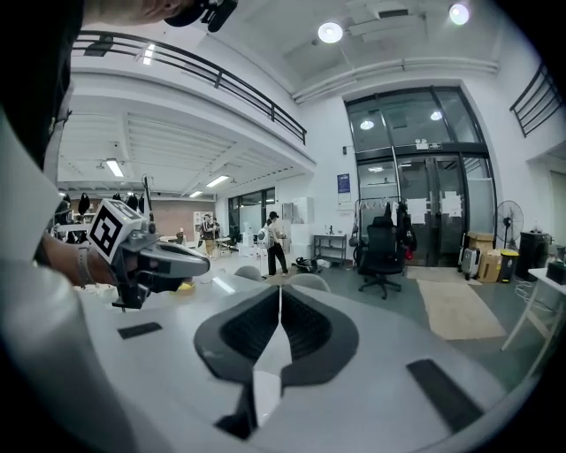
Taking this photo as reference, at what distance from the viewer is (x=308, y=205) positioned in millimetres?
3346

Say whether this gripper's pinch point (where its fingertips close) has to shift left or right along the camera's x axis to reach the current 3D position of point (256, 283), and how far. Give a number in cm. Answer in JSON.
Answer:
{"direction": "left", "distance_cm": 17.0}

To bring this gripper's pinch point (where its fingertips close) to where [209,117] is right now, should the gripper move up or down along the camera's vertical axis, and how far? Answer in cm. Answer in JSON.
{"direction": "up", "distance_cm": 134.6}

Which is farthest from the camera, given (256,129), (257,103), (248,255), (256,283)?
(248,255)

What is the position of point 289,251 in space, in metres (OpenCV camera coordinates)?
(0.186, 0.804, 3.519)

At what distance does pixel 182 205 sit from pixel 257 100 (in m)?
5.089

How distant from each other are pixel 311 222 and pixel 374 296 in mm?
2207

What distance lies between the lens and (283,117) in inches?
109.14

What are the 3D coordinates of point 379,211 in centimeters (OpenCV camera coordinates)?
(216.8, -23.8, 260.3)

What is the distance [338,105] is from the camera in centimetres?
288.4

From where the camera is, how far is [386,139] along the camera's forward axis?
2.462m

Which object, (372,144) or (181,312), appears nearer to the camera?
(181,312)

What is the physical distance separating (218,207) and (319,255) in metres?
4.367

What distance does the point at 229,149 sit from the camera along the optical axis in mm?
2483

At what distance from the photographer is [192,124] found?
1300 millimetres

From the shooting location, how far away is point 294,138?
2.591 metres

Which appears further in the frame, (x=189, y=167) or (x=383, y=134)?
(x=189, y=167)

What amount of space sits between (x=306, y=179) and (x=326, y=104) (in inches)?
93.11

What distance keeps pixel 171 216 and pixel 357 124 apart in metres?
7.343

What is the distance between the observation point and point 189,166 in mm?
3018

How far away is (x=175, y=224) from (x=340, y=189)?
20.415 feet

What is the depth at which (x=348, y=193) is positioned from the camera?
2.956 metres

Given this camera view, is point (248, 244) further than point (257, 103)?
Yes

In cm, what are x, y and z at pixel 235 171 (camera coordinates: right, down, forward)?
(-143.9, -154.7, 383.8)

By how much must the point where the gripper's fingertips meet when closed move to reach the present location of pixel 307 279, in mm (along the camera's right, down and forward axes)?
(165, 315, 704)

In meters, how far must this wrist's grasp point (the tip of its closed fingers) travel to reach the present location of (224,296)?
0.737

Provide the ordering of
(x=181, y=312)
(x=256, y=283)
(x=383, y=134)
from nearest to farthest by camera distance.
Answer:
1. (x=181, y=312)
2. (x=256, y=283)
3. (x=383, y=134)
